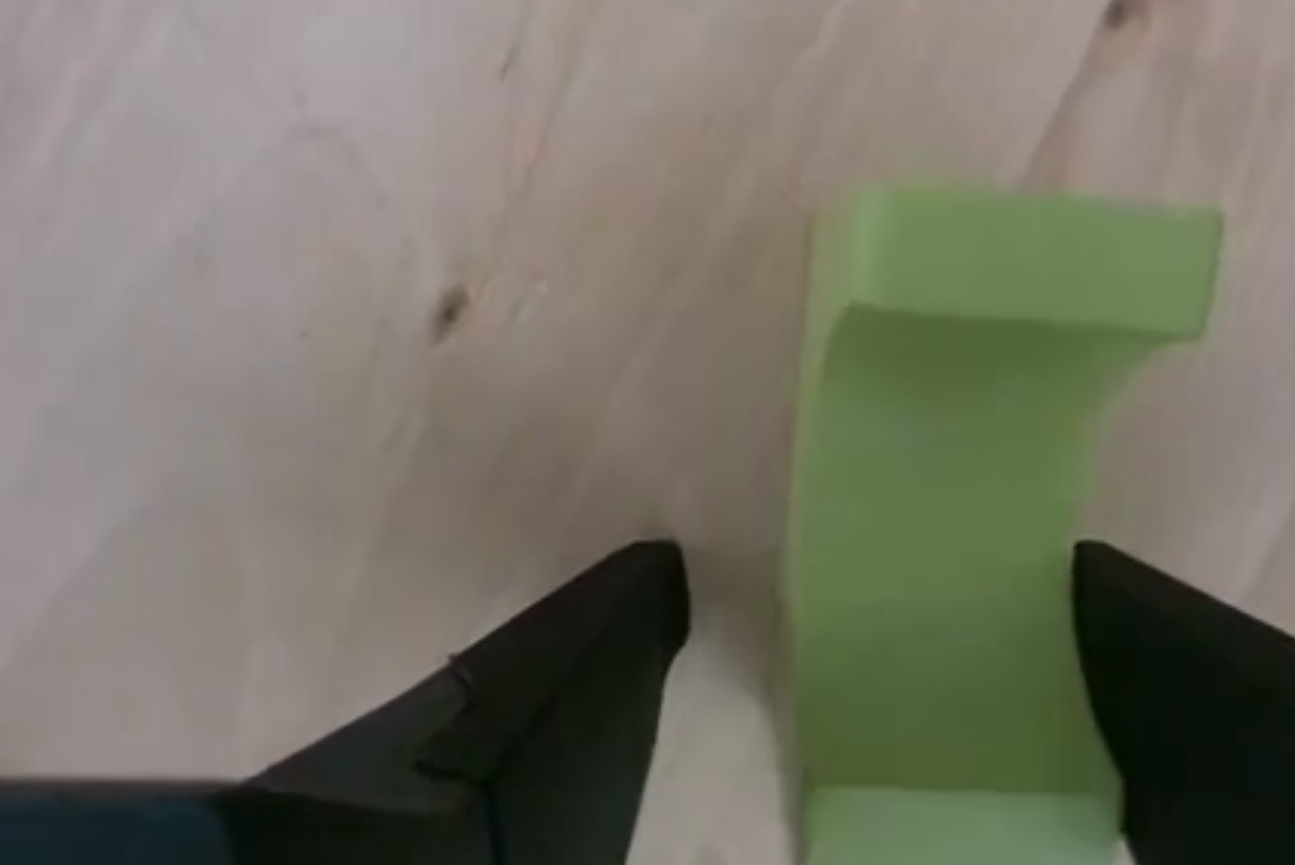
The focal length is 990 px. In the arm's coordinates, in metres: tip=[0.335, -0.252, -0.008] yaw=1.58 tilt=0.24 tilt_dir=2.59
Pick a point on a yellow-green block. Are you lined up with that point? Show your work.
Yellow-green block: pixel (975, 526)
Going straight down, the gripper lands at: (852, 596)
Gap right in the image ~ 0.008 m
Gap up in the image ~ 0.012 m
Image right, in the arm's axes = (cos(yaw), sin(yaw)) = (cos(1.58), sin(1.58)) = (-0.009, 1.000)
Image up, in the arm's axes = (-sin(yaw), cos(yaw)) = (-1.000, -0.009)
Move = gap right * image right + gap up * image up = 0.008 * (-0.009, 1.000) + 0.012 * (-1.000, -0.009) = (-0.012, 0.008) m
Target = tip + move = (0.335, -0.252) + (-0.012, 0.008) = (0.323, -0.244) m
Distance to move = sqrt((-0.012)**2 + 0.008**2) = 0.014 m
Lined up (within 0.02 m)? 0.014 < 0.02, so yes
